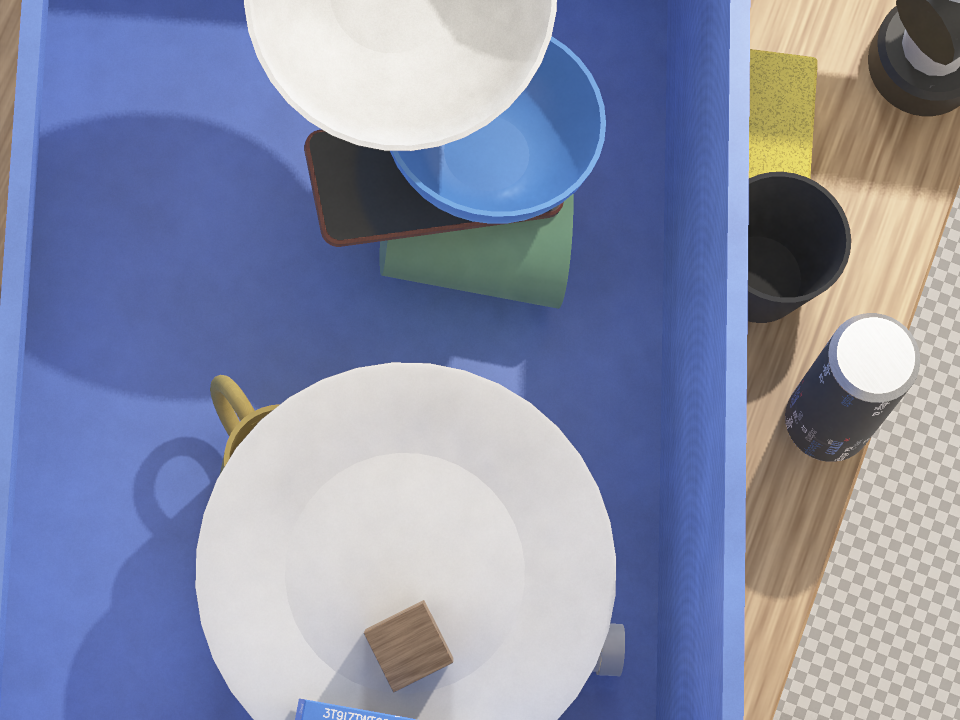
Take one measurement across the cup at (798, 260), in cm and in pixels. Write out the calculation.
Real span ~ 8.2 cm
Edge pixels: (798, 307), (799, 175)
Span in pixels = sqrt((799 - 798)**2 + (307 - 175)**2) = 132 px
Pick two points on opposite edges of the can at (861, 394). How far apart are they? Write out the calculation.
Real span ~ 5.2 cm
Edge pixels: (816, 359), (887, 415)
Span in pixels = sqrt((887 - 816)**2 + (415 - 359)**2) = 90 px
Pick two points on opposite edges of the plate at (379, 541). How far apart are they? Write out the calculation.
Real span ~ 23.0 cm
Edge pixels: (198, 541), (612, 541)
Span in pixels = 612 - 198 = 414 px
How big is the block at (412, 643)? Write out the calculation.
Real span ~ 3.8 cm
Edge pixels: (378, 661), (439, 630)
Span in pixels = sqrt((439 - 378)**2 + (661 - 630)**2) = 68 px
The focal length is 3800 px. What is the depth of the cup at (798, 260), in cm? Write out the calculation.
Depth = focal length * real span / span in pixels = 3800 * 8.2 / 132 = 236.1 cm
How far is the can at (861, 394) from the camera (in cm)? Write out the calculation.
Depth = focal length * real span / span in pixels = 3800 * 5.2 / 90 = 219.6 cm
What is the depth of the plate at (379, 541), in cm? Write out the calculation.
Depth = focal length * real span / span in pixels = 3800 * 23.0 / 414 = 211.1 cm
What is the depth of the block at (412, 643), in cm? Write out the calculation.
Depth = focal length * real span / span in pixels = 3800 * 3.8 / 68 = 212.4 cm
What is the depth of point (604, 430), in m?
2.254
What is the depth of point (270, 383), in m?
2.238
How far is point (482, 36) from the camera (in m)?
2.145
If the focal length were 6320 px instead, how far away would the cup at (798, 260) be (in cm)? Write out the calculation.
Depth = focal length * real span / span in pixels = 6320 * 8.2 / 132 = 392.6 cm
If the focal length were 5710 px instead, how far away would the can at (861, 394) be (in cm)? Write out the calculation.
Depth = focal length * real span / span in pixels = 5710 * 5.2 / 90 = 329.9 cm
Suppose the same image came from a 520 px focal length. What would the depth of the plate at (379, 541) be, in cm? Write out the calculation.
Depth = focal length * real span / span in pixels = 520 * 23.0 / 414 = 28.9 cm
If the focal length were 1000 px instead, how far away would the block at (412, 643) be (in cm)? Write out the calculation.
Depth = focal length * real span / span in pixels = 1000 * 3.8 / 68 = 55.9 cm
